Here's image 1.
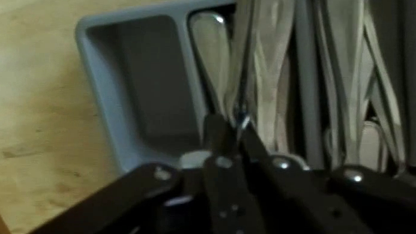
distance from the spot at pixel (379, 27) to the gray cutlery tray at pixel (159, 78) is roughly 14 cm
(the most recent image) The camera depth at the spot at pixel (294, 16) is 25 cm.
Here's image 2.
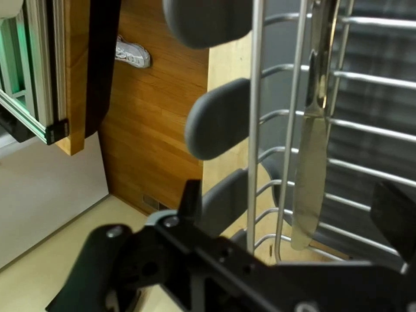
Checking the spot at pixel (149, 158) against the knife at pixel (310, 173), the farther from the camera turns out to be the spot at pixel (149, 158).
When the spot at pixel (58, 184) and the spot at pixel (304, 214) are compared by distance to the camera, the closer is the spot at pixel (304, 214).
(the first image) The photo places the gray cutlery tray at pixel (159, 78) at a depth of 31 cm.
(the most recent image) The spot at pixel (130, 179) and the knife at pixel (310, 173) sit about 224 cm from each other.
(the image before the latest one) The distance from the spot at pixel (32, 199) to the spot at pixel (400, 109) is 31 cm.
